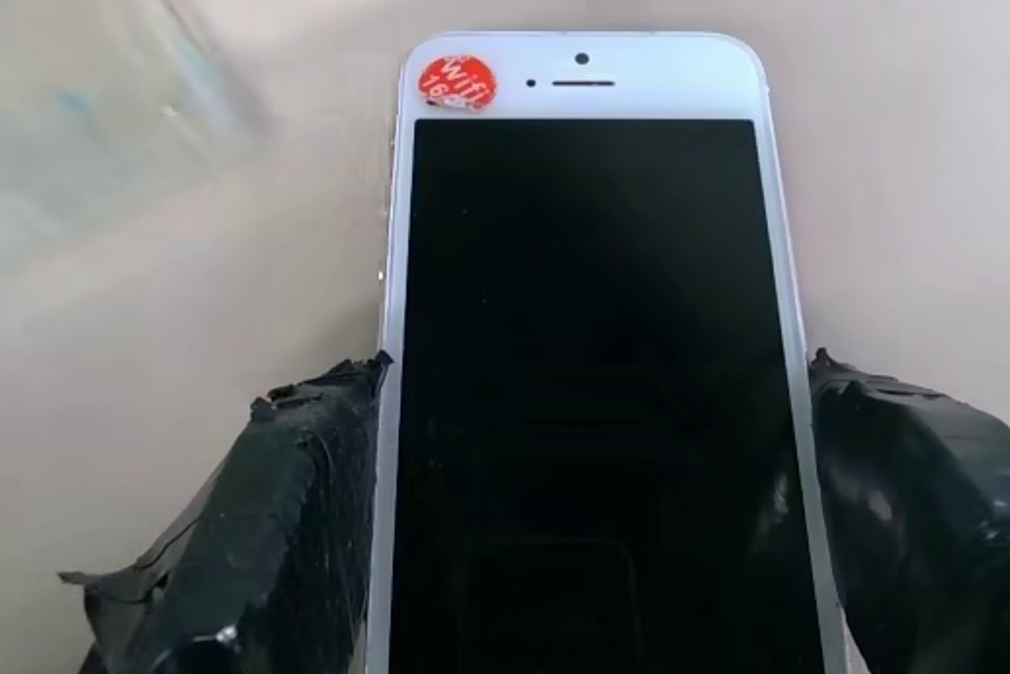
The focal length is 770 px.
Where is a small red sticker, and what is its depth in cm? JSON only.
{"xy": [460, 81], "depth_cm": 12.2}
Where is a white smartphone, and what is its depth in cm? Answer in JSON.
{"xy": [604, 616], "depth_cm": 8.9}
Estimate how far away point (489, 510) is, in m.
0.10
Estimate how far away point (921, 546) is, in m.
0.07
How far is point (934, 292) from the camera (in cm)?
11.9
